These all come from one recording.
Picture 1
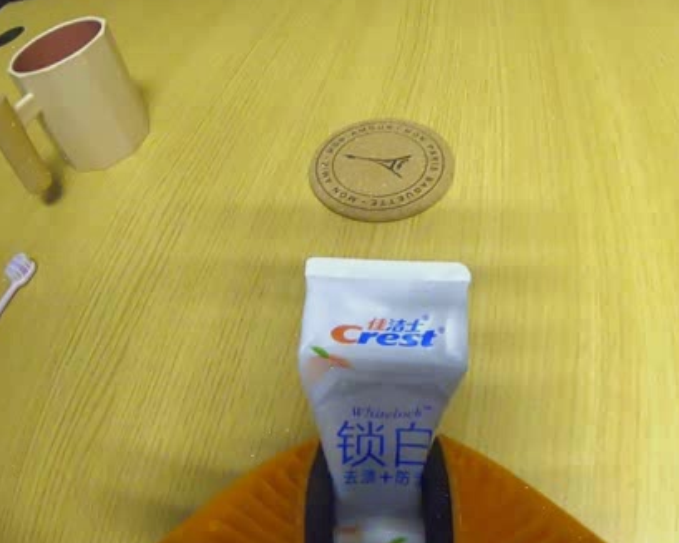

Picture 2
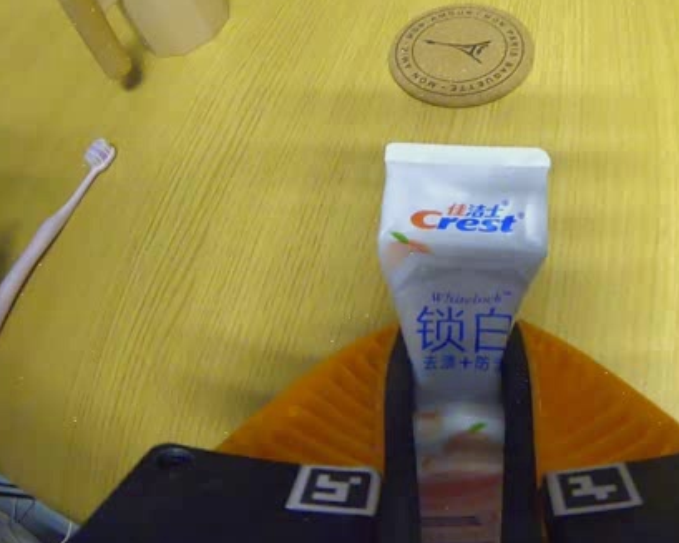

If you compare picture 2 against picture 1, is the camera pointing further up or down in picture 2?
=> down
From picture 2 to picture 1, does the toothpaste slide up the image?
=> no
